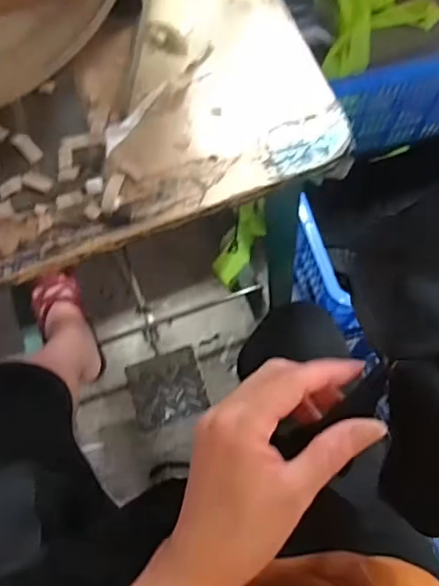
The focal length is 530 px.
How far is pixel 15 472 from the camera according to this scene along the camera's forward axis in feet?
1.358

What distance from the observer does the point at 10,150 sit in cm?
40.6

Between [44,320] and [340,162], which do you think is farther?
[44,320]

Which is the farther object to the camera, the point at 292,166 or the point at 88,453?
the point at 88,453

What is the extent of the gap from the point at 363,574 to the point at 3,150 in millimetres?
448

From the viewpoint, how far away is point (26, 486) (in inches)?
16.36

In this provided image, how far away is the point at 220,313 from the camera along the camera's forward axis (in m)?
1.108

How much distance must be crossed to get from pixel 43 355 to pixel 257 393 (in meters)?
0.599

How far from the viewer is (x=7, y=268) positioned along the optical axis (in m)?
0.383

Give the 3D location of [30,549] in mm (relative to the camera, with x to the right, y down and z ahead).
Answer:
(-148, 200, 415)

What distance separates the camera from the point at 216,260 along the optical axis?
1106mm

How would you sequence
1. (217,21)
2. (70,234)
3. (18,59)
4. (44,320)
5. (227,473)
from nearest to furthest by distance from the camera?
(18,59)
(227,473)
(70,234)
(217,21)
(44,320)

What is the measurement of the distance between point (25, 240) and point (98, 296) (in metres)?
0.734

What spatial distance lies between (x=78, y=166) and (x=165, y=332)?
722mm

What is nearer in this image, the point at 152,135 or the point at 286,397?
the point at 286,397

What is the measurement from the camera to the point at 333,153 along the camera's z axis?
40.6 centimetres

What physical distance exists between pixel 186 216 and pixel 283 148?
0.093 meters

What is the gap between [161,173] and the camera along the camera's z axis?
40.5 cm

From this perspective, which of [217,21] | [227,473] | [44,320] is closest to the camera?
[227,473]

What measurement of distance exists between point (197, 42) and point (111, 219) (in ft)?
0.570

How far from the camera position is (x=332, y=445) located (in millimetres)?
288

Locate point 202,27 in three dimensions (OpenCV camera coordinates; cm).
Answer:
(-1.5, -22.6, 44.2)

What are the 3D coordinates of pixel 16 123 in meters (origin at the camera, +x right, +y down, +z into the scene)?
(-0.166, -0.138, 0.421)
